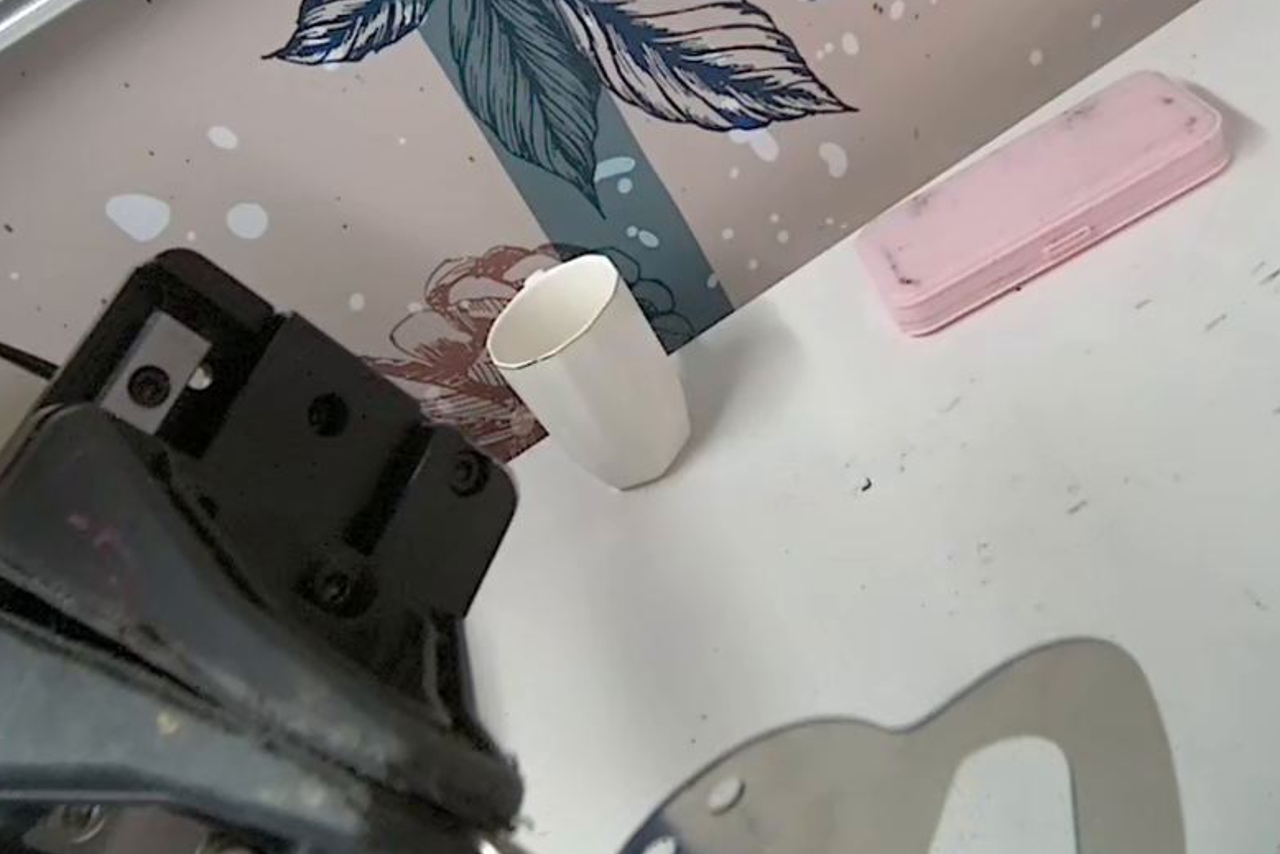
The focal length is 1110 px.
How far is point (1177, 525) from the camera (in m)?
0.470
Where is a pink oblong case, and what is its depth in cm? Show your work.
Location: (1134, 148)
Edge pixels: (879, 290), (1209, 102)
Apparent size = sqrt((1209 - 879)^2 + (290 - 102)^2) = 380 px
Actual size: about 20.5 cm
Depth = focal length * actual size / apparent size = 1110 * 20.5 / 380 = 59.9 cm
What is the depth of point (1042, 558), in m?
0.491
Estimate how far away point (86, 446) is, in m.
0.138
